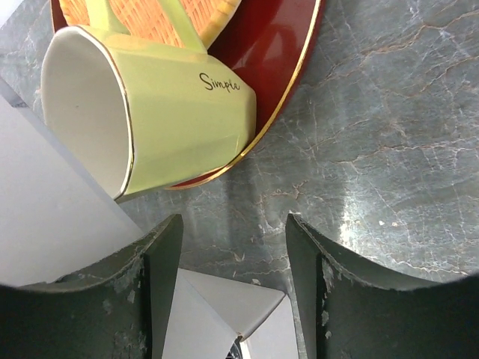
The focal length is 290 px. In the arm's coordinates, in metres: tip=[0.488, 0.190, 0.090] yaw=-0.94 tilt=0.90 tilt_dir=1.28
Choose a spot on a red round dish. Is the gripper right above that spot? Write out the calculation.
Red round dish: at (265, 41)
Where the gripper would land: (298, 193)
Error right in the picture ≈ -0.021 m
Error up in the picture ≈ 0.101 m
Picture right, in the arm's axes = (cos(yaw), sin(yaw)) = (cos(-0.94), sin(-0.94)) = (0.590, -0.808)
Picture up, in the arm's axes = (-sin(yaw), cos(yaw)) = (0.808, 0.590)
Move = error right × picture right + error up × picture up = -0.021 × (0.590, -0.808) + 0.101 × (0.808, 0.590) = (0.069, 0.077) m
Goal = tip + move = (0.488, 0.190) + (0.069, 0.077) = (0.557, 0.267) m
Distance to move = √(0.069² + 0.077²) = 0.103 m
Lined up (within 0.02 m)? 0.103 ≥ 0.02, so no
